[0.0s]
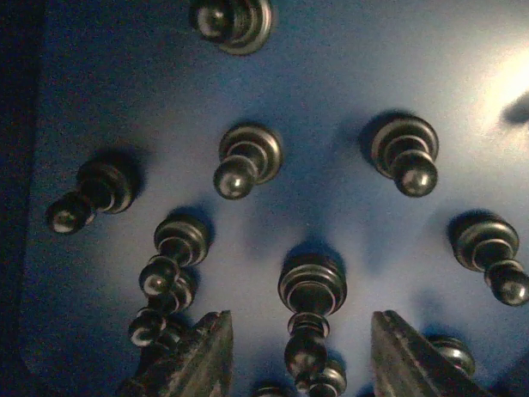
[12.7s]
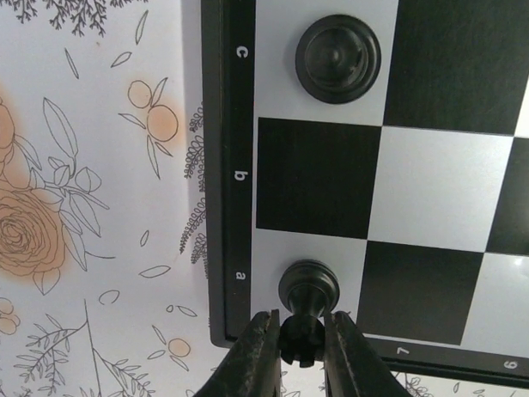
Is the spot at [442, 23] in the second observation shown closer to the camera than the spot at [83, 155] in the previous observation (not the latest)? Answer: Yes
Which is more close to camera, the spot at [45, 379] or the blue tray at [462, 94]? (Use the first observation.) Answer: The blue tray at [462, 94]
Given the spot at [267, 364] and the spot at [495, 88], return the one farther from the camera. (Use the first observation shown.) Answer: The spot at [267, 364]
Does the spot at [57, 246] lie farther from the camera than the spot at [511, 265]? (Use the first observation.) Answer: Yes
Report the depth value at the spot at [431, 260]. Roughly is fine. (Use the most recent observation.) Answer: 10 cm
